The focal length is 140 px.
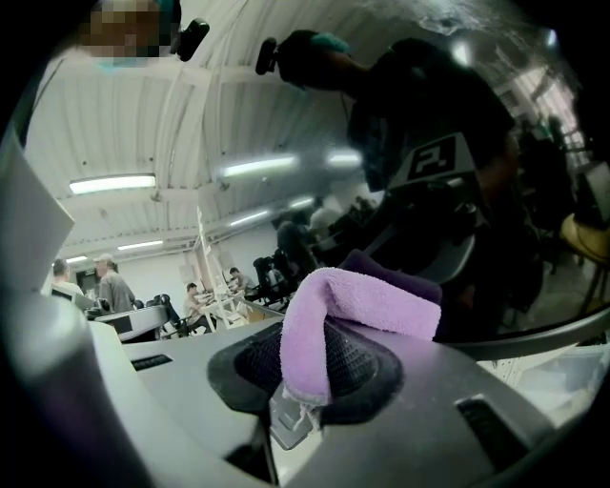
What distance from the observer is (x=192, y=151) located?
1.602 metres

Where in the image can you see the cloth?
(367, 299)

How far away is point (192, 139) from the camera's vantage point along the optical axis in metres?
1.423

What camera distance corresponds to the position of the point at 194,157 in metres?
1.748

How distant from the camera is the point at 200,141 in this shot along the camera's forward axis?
4.996ft
